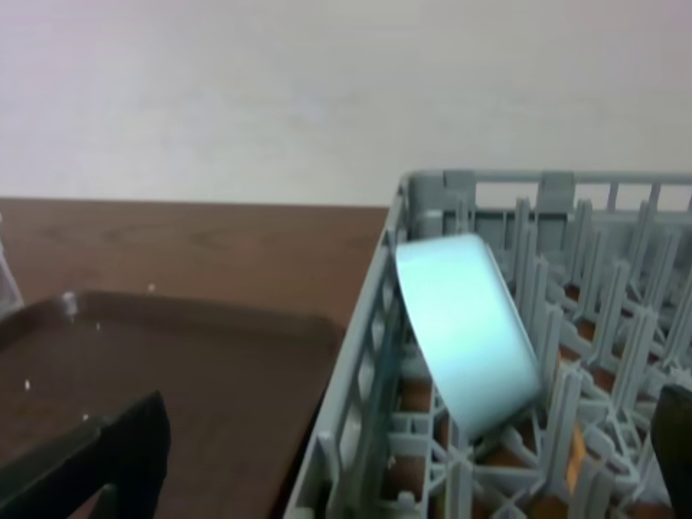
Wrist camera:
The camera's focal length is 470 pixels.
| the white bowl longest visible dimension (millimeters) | 103 |
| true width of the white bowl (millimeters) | 52 |
